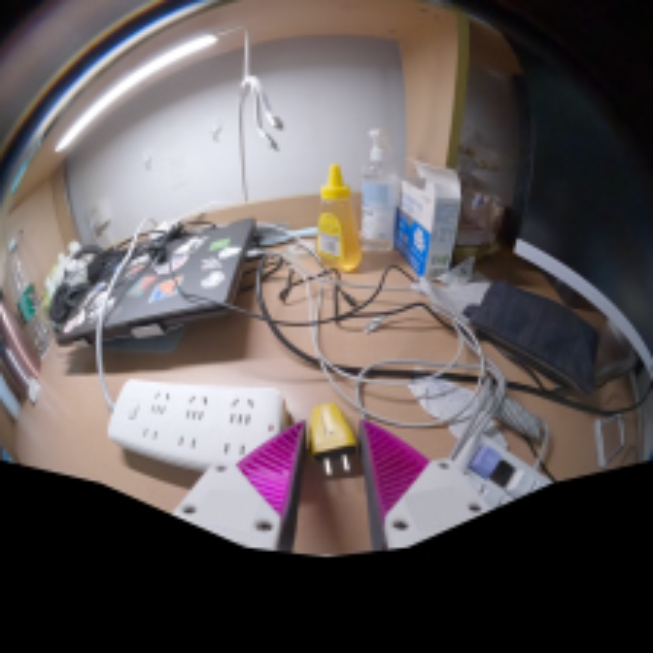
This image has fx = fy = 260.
Question: Estimate the camera's range to the spot at pixel column 537, row 322.
A) 1913mm B) 906mm C) 429mm D) 203mm
Answer: D) 203mm

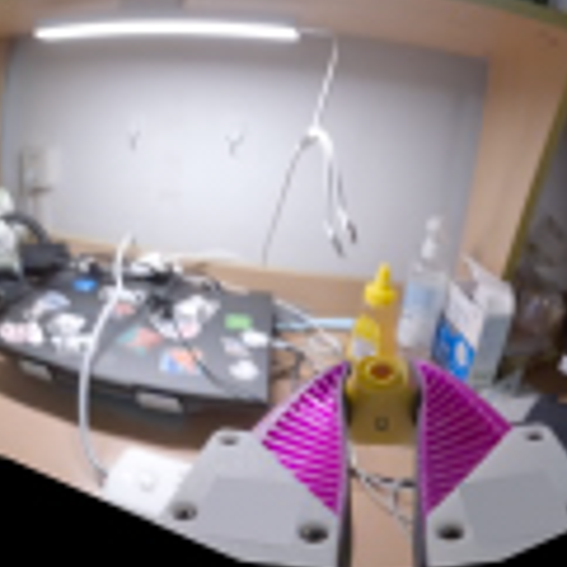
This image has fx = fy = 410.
Question: Estimate the camera's range to the spot at pixel column 217, row 410.
A) 937mm B) 444mm C) 1980mm
Answer: B) 444mm

